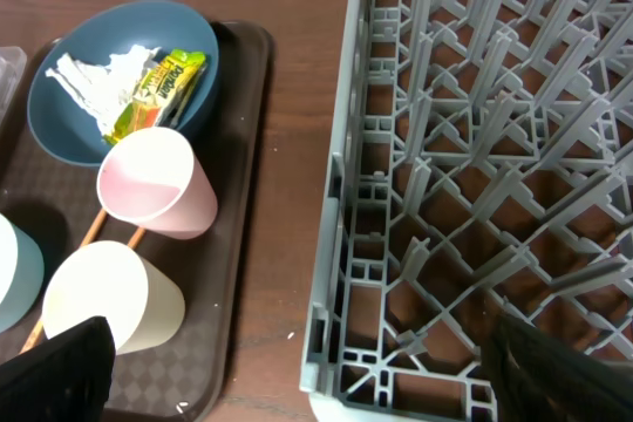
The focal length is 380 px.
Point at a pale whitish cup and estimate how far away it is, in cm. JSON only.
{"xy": [107, 285], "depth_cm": 25.2}
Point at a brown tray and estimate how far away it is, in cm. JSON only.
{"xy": [16, 181], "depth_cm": 40.5}
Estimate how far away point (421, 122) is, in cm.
27.9
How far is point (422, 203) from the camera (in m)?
0.318
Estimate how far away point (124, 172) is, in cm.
29.7
